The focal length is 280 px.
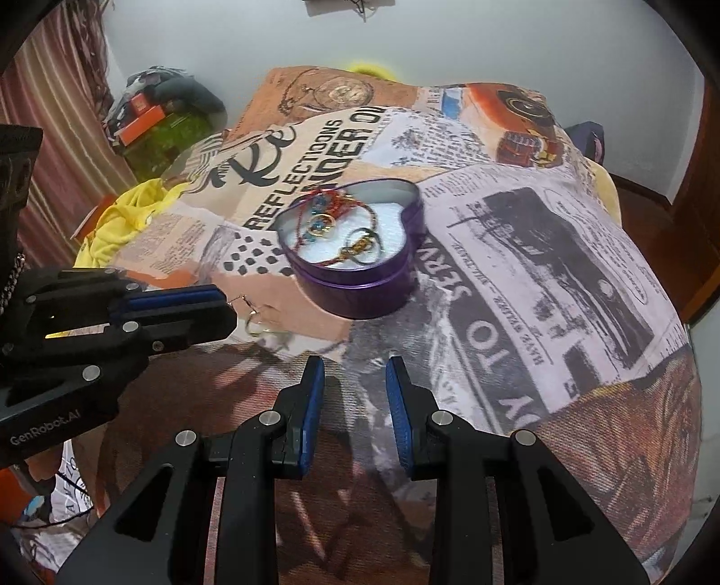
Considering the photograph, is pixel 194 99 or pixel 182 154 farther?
pixel 194 99

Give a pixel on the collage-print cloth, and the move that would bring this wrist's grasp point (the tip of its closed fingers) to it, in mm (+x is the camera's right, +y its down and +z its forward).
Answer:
(540, 252), offset (126, -67, 25)

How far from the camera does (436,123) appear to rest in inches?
11.90

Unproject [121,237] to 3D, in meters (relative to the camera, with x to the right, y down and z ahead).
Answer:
(-0.514, -0.135, 0.455)

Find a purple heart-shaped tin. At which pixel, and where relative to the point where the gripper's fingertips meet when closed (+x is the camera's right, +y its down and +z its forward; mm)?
[360,293], offset (4, -39, 8)

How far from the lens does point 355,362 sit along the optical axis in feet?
0.46

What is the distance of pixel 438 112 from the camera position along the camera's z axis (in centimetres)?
47.6

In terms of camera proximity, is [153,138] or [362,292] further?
[153,138]

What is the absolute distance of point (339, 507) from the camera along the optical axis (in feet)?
0.30

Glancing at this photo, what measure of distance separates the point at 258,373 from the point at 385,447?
7.8 cm

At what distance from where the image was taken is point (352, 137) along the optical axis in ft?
0.97

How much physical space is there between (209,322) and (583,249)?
9.39 inches

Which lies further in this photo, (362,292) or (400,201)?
(400,201)

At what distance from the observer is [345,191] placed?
7.39 inches

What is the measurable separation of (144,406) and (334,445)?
0.375 ft

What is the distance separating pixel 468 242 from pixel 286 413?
0.15 meters

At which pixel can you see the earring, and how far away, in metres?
(252, 317), 0.170 metres

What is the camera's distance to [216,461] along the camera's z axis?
62 mm

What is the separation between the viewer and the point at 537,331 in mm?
119

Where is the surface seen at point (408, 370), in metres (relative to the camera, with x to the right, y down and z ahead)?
(0.028, 0.035, 0.129)
